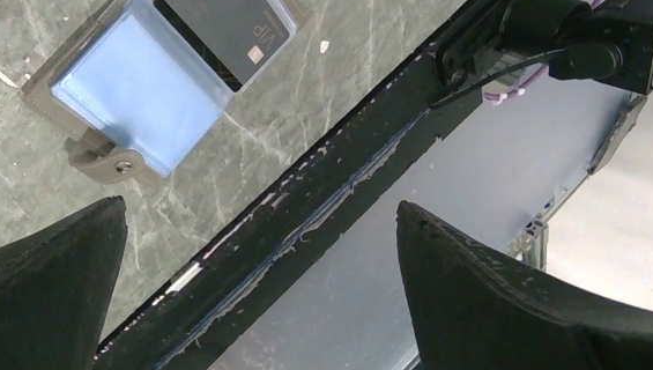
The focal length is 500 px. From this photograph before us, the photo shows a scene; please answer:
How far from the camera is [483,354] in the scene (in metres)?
0.09

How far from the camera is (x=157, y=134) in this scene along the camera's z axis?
299 mm

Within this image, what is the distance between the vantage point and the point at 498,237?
2.658 feet

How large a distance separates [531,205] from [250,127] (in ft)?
1.99

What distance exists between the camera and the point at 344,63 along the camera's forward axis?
39.1 centimetres

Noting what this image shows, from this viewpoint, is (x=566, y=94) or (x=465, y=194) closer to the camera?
(x=465, y=194)

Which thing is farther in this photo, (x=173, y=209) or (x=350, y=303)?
(x=350, y=303)

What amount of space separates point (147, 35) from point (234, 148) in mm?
119

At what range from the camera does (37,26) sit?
0.769 ft

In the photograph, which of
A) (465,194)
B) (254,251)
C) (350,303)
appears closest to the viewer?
(254,251)

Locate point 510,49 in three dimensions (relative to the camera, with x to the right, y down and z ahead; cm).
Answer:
(17.8, -13.3, 49.3)

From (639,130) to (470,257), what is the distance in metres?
1.26

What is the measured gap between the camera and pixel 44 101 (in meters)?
0.25

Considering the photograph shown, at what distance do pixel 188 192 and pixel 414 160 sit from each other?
0.25m

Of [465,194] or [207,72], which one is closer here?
[207,72]

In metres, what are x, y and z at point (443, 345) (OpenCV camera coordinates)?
(0.024, 0.034, 0.111)

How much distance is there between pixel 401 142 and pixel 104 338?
1.025 ft

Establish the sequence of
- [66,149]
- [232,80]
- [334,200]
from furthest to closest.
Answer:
[334,200], [232,80], [66,149]

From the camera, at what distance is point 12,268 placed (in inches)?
3.39

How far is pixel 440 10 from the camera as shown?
436 mm

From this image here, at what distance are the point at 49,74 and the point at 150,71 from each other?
0.05m

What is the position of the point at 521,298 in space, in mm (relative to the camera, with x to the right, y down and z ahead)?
(30, 18, 82)

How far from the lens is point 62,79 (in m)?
0.24
